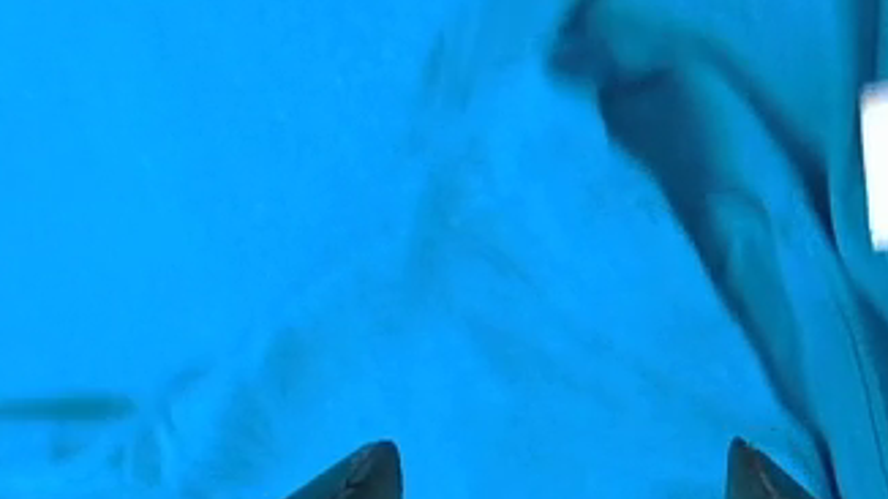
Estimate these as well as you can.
Question: What lateral direction in this image must the cloth at x=232, y=85 travel to become aligned with the gripper?
Answer: Right.

Question: i'm wondering: would 200 mm forward leave the fingertips short of the cloth at x=232, y=85? Yes or no?
Answer: No.

